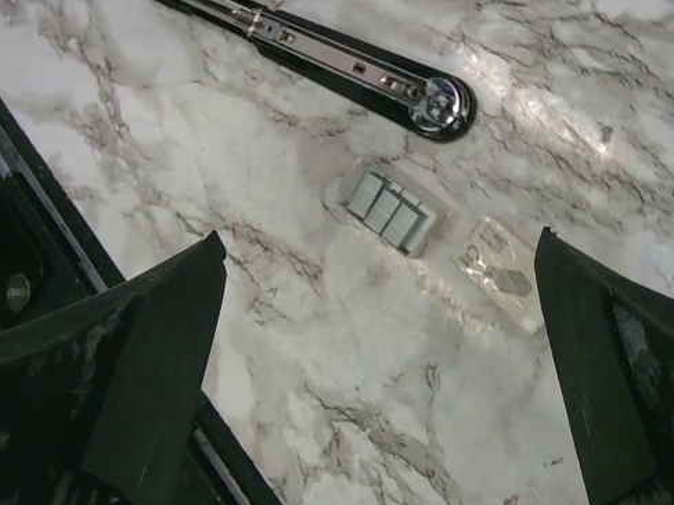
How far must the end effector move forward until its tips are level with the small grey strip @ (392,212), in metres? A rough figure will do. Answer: 0.09 m
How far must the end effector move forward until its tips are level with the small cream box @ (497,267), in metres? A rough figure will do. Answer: 0.05 m
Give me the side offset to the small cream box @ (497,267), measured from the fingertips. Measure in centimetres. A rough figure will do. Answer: right by 5 cm
